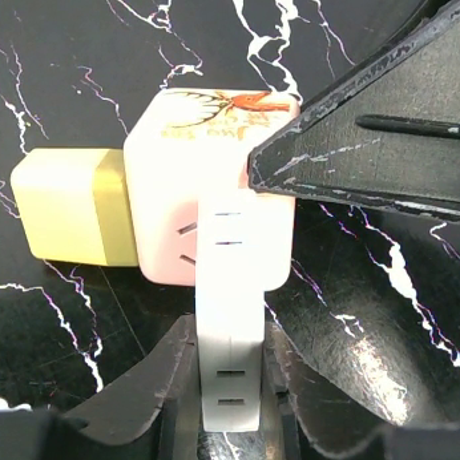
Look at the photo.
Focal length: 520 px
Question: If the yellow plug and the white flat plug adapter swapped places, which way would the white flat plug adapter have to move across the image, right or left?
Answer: left

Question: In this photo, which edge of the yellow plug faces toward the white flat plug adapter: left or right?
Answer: right

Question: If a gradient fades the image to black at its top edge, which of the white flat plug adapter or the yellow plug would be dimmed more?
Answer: the yellow plug

